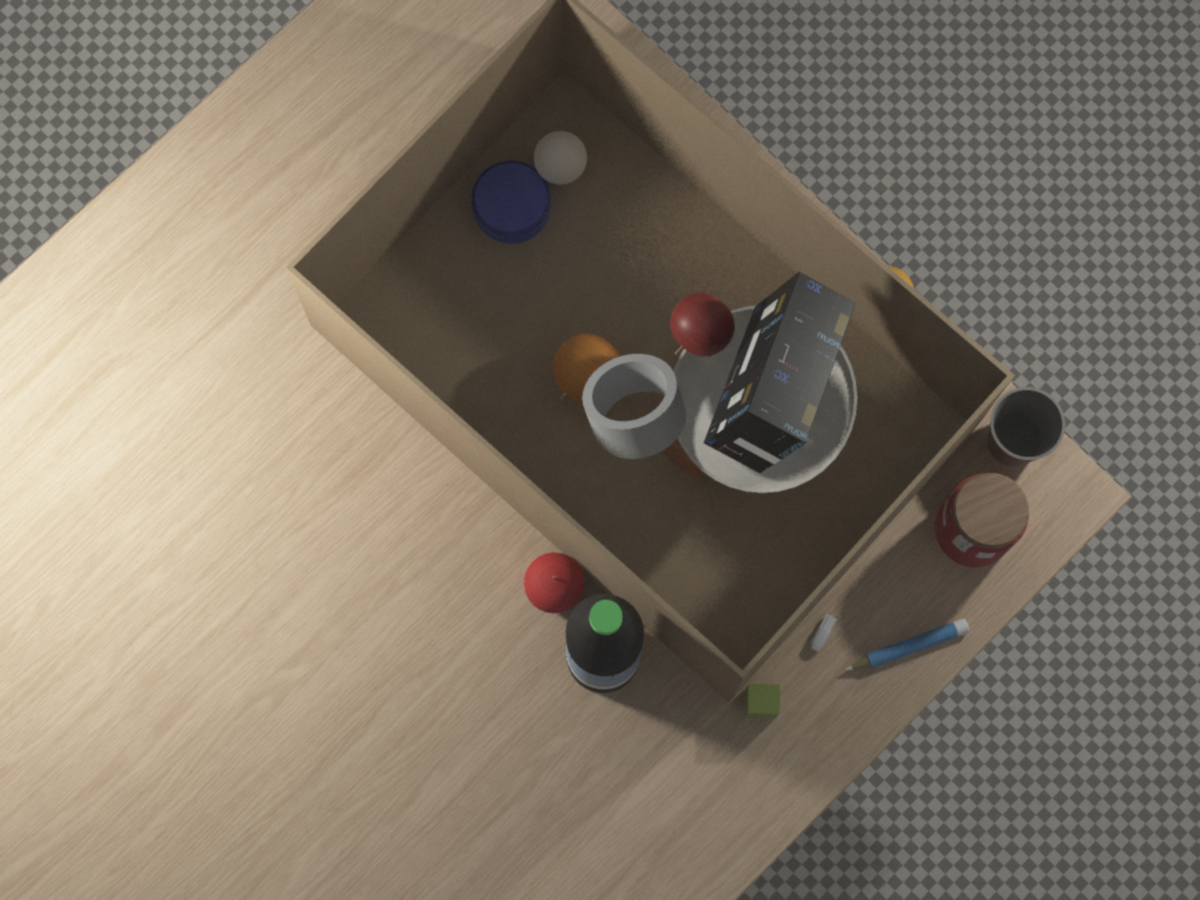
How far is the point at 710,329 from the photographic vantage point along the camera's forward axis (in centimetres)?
232.6

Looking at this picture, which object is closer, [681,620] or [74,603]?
[681,620]

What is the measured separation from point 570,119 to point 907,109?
33.74 inches

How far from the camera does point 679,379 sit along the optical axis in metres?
2.405

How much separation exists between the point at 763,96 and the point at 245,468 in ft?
3.686

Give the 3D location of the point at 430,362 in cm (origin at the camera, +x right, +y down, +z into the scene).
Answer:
(-18.1, -9.3, 253.6)

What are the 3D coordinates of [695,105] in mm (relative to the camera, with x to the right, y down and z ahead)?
(95, -344, 2369)

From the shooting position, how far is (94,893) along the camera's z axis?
2419mm

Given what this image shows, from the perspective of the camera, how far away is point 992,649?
10.334ft

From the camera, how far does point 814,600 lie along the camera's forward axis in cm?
231.5

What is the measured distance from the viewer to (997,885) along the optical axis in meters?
3.085

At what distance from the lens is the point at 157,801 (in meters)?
2.439

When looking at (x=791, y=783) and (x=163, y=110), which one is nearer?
(x=791, y=783)

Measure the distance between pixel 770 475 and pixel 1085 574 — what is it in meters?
0.908

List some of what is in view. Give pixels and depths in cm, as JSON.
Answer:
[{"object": "ball", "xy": [560, 157], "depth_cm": 250.9}]

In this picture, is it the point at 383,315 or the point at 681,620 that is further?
the point at 383,315

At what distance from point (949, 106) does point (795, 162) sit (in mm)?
231

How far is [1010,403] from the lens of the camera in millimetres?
2477
